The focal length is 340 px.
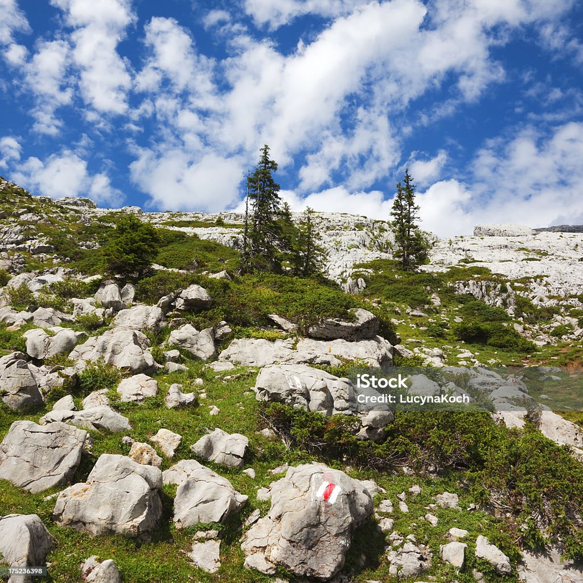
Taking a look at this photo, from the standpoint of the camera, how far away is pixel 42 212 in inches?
3132

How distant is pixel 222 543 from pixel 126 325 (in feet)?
57.8

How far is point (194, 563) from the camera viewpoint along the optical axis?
8.73 metres

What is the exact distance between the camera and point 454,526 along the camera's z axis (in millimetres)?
11039

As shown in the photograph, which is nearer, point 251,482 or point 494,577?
point 494,577

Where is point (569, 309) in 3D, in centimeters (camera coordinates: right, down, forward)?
(3194, 206, 3884)

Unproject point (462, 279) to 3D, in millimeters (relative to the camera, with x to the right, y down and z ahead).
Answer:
(23806, -1703, 46969)

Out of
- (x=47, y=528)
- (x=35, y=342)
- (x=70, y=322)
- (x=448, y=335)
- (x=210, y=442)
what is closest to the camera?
(x=47, y=528)

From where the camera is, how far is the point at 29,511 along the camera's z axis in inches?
341

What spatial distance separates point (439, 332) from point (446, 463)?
21.2 metres

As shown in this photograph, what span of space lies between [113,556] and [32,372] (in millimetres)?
11571

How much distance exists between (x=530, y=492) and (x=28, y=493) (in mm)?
15323

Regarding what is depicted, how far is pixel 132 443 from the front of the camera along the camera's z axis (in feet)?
39.4

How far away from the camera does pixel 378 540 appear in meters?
10.6

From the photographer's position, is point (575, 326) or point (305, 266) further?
point (305, 266)

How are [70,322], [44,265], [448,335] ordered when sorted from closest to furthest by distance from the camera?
1. [70,322]
2. [448,335]
3. [44,265]

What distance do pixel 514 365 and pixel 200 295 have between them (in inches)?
1004

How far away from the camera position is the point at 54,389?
15.2 m

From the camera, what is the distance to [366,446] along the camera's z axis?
13875mm

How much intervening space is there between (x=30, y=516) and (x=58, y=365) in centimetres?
1141

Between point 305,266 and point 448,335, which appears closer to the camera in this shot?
point 448,335

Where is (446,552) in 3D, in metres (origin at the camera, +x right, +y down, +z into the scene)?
(4.56, 7.70, 9.95)

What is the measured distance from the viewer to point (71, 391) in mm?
15836
